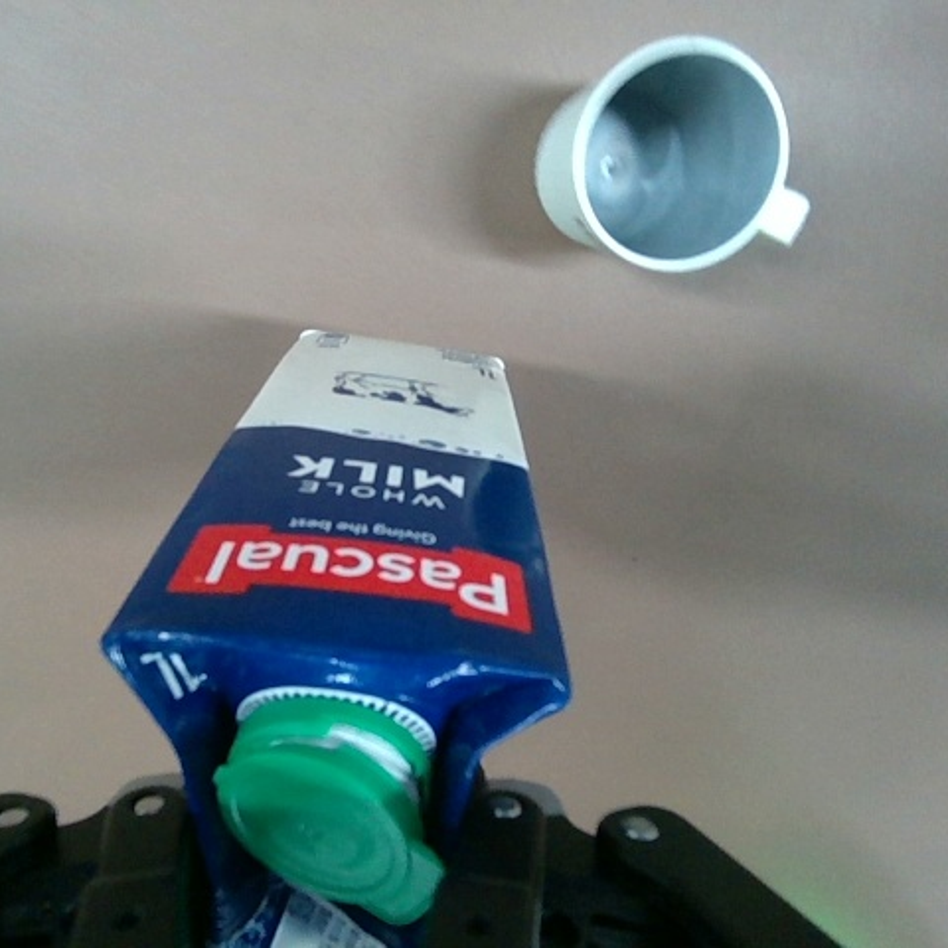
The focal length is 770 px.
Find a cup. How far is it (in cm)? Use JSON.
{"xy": [664, 158], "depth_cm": 37.9}
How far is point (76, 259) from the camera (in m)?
0.389
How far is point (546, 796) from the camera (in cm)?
12.3
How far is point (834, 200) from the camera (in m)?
0.387
